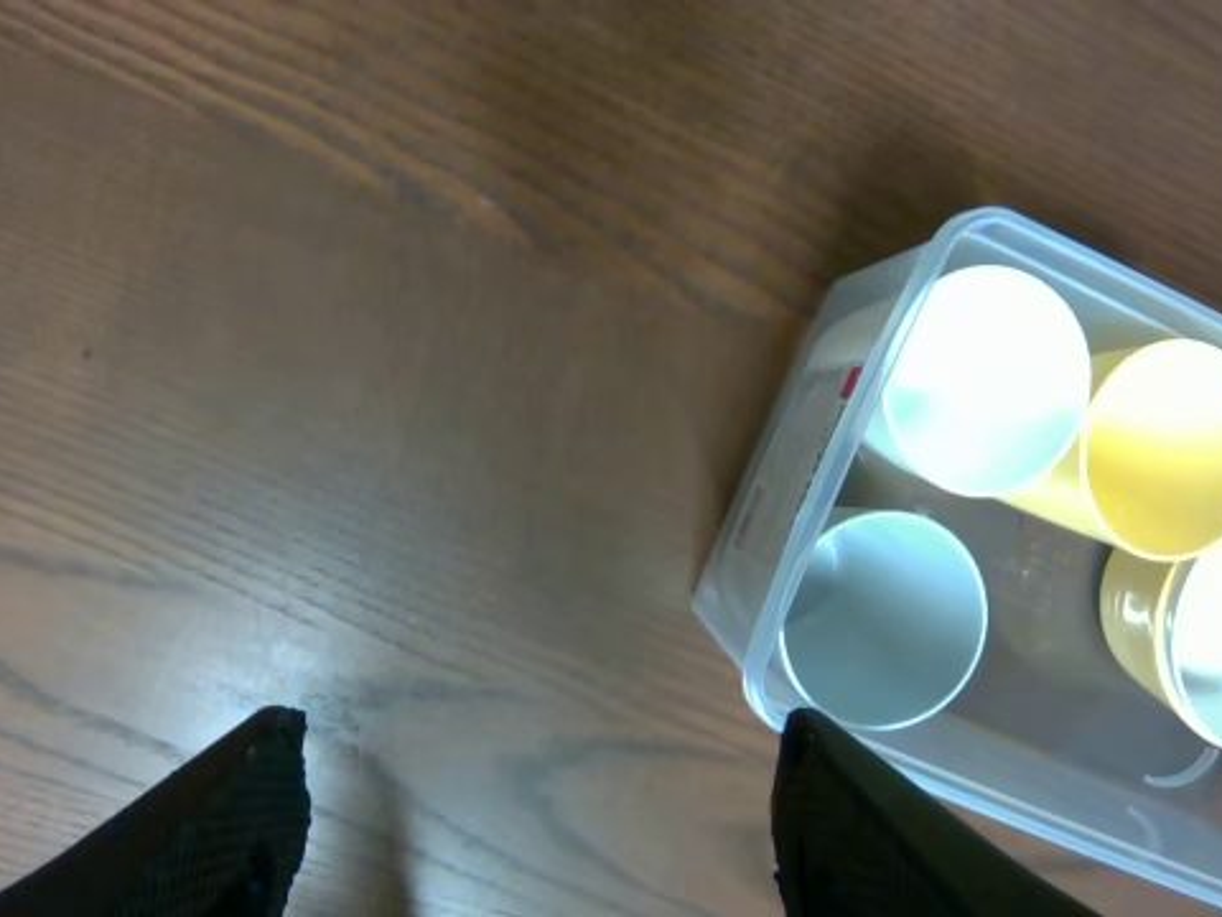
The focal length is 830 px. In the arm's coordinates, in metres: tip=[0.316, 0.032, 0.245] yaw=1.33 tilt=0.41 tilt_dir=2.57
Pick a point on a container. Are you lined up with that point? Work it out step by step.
Container: at (1057, 750)
Spot straight below the gripper: (440, 496)
Gap right in the picture ≈ 0.296 m
Gap up in the picture ≈ -0.125 m
Picture right, in the arm's axes = (cos(yaw), sin(yaw)) = (cos(1.33), sin(1.33)) = (0.238, 0.971)
Picture up, in the arm's axes = (-sin(yaw), cos(yaw)) = (-0.971, 0.238)
Move = gap right × picture right + gap up × picture up = 0.296 × (0.238, 0.971) + (-0.125) × (-0.971, 0.238) = (0.192, 0.258) m
Target = tip + move = (0.316, 0.032) + (0.192, 0.258) = (0.508, 0.290) m
Length of the move = √(0.192² + 0.258²) = 0.322 m
Lined up (within 0.02 m)? 0.322 ≥ 0.02, so no
